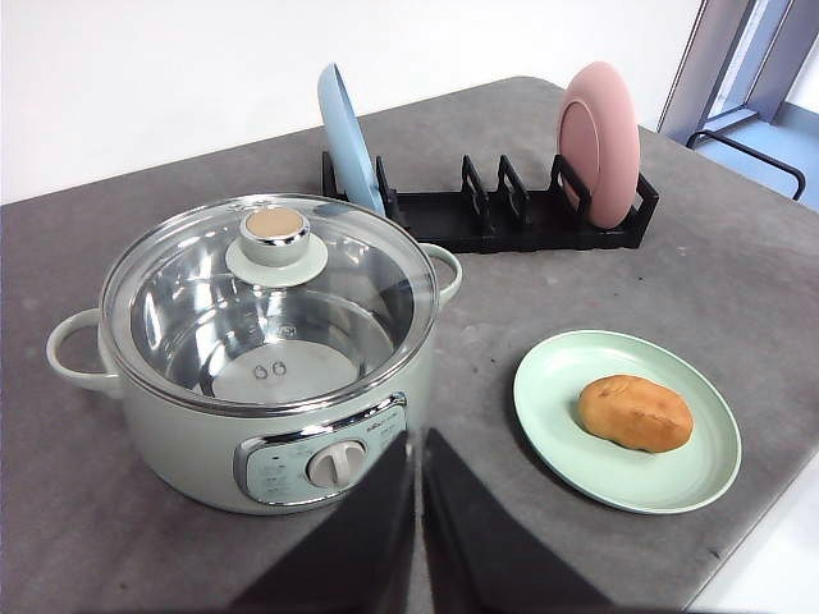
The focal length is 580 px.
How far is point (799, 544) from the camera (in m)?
0.471
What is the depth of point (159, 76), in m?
0.758
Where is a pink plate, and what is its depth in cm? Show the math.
Position in the image: (598, 137)
Edge pixels: (585, 69), (612, 226)
Size in pixels = √((612 - 585)² + (226 - 69)²) = 159 px
Physical size ≈ 18.8 cm
Distance = focal length · physical size / size in pixels = 580 · 18.8 / 159 = 68.6 cm
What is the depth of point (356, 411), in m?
0.366
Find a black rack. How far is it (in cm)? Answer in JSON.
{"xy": [513, 218], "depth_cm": 75.8}
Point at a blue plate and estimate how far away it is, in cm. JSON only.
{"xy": [348, 150], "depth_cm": 59.6}
